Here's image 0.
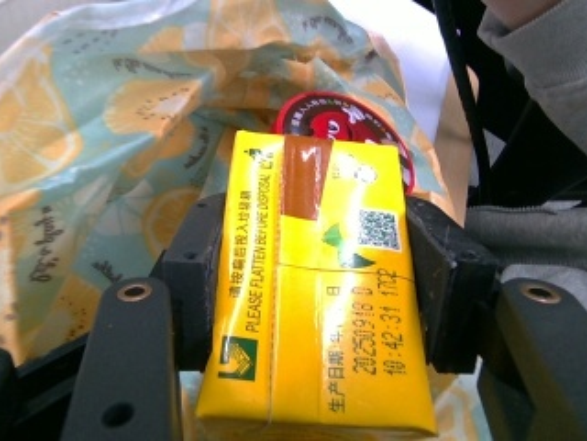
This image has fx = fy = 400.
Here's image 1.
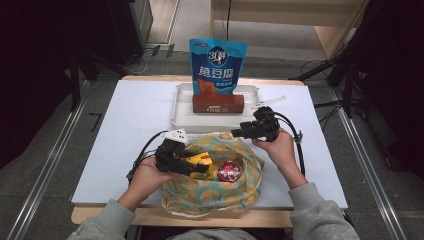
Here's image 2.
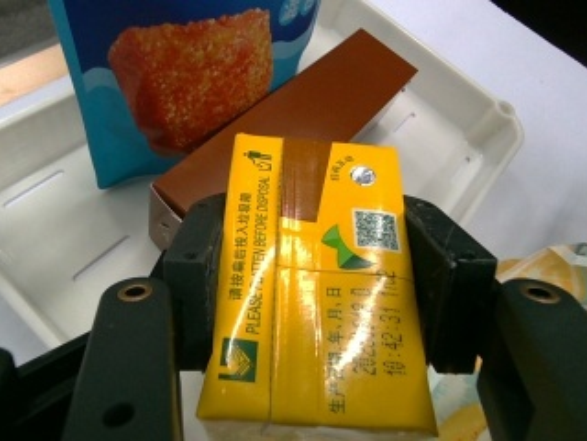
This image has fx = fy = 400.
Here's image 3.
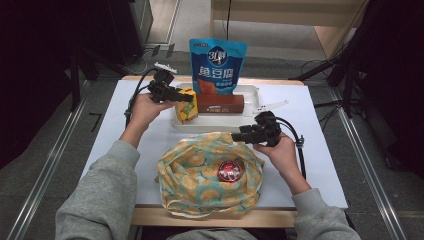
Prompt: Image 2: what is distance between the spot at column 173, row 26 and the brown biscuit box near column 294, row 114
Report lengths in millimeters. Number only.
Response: 80

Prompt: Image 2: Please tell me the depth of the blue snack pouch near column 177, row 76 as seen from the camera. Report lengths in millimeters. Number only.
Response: 167

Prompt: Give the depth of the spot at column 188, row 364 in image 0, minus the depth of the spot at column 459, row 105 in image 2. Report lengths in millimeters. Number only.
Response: -244

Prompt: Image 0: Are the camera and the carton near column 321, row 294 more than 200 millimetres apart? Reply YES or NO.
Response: NO.

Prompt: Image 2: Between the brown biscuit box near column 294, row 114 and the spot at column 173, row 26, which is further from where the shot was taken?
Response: brown biscuit box near column 294, row 114

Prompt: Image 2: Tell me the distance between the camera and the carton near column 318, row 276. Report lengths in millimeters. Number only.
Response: 88

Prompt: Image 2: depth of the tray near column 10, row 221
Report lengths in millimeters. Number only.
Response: 195

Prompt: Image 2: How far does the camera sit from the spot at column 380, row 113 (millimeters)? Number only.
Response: 240

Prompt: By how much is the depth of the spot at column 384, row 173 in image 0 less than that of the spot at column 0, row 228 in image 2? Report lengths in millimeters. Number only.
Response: 88

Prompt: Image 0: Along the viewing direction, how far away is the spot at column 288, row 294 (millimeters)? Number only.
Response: 84

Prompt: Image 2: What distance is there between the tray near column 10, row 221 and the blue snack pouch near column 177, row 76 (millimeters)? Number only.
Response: 117

